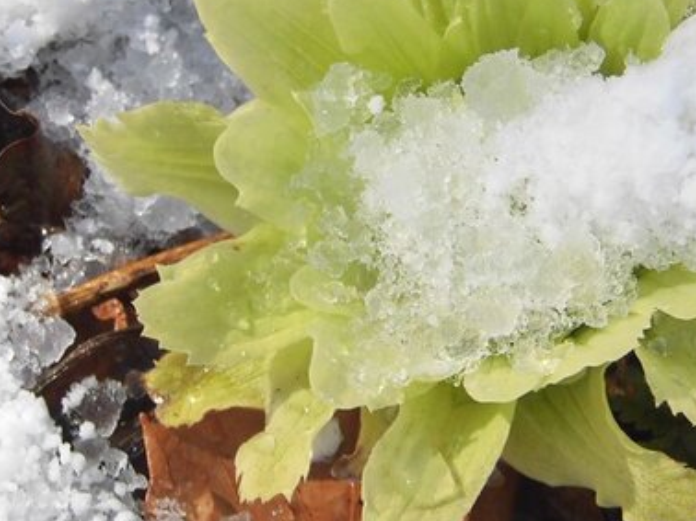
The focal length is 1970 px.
the green leaf located at (597, 339) depth from viewpoint ... 0.208 metres
the bare stick located at (122, 278) physical width ... 0.003 metres
